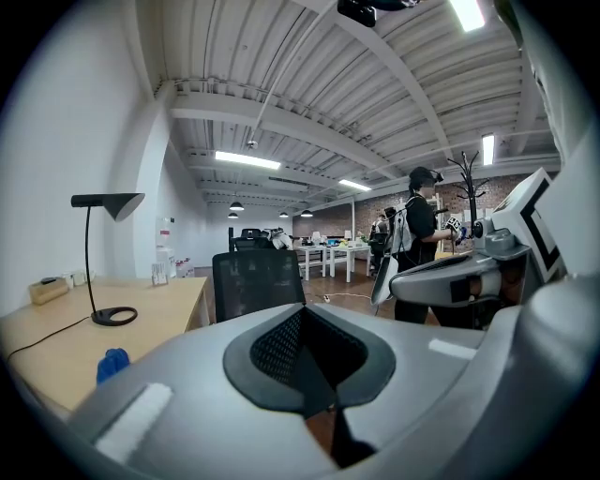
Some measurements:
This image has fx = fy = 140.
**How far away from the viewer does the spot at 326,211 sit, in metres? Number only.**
5.64

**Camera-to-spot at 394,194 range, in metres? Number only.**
4.15

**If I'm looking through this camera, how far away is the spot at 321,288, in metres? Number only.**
2.70

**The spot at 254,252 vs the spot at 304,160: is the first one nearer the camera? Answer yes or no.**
Yes

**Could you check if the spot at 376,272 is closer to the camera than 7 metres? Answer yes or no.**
Yes

